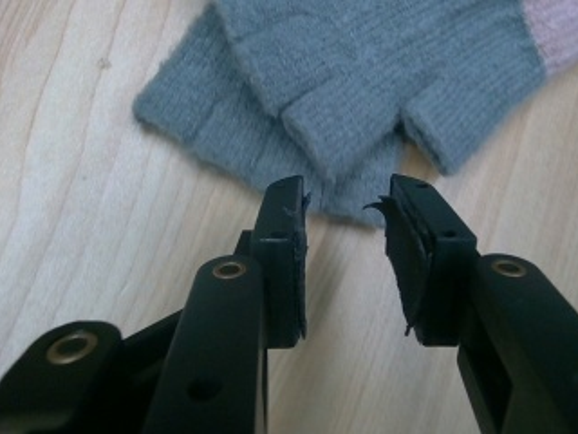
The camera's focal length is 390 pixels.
Query: The spot at column 71, row 243 — depth?
Result: Around 0.129m
Query: What's the camera's distance to the spot at column 322, row 185?
Result: Around 0.131m
Query: I'm wondering how far the spot at column 376, row 178 is from the spot at column 385, row 129.
Result: Around 0.017m
Query: What's the depth of the spot at column 385, row 129 in this frame?
Result: Around 0.132m
Query: How far do you reckon the spot at column 322, row 185 is from the spot at column 71, row 243?
Result: Around 0.082m
Query: Depth estimate for the spot at column 376, row 178, please.
Result: Around 0.133m
Query: Please report the distance between the lens and the spot at column 76, row 181.
Result: Around 0.132m
Query: Find the distance between the spot at column 8, row 333 and the camera.
Result: Around 0.123m
